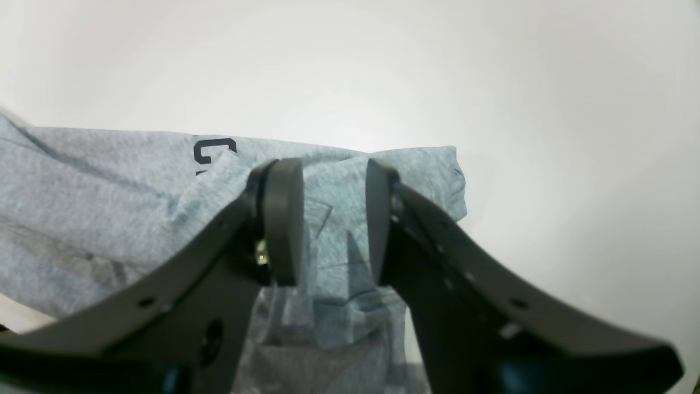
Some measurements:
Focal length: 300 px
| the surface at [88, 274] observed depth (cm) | 22.5 |
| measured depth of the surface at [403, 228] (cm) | 8.2 |
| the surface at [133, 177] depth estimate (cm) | 23.2 |
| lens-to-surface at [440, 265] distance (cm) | 6.7 |
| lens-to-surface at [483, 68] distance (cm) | 25.1 |
